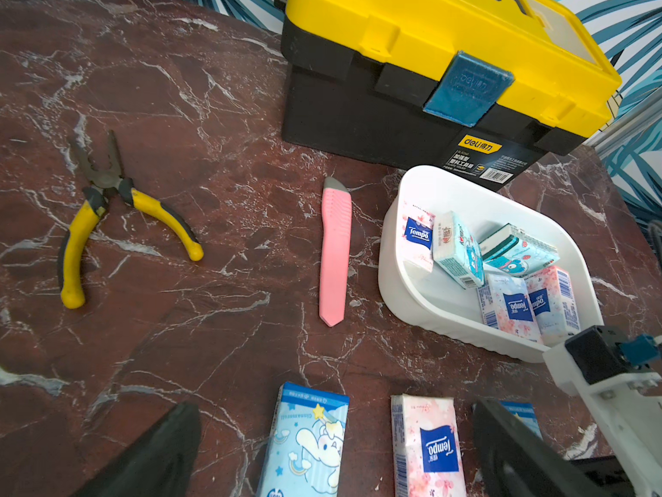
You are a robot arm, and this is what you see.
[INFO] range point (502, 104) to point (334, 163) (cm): 18.8
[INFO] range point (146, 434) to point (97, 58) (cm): 39.9
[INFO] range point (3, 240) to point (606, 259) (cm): 74.9
